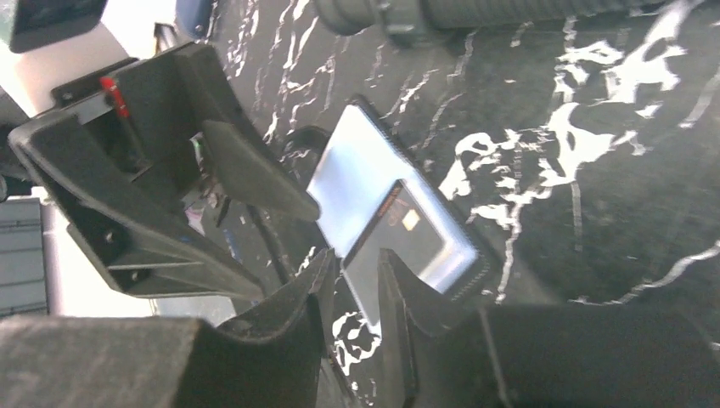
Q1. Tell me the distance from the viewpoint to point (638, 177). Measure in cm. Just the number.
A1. 14.5

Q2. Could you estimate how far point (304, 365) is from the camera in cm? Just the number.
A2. 8.5

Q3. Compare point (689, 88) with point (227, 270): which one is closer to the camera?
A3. point (689, 88)

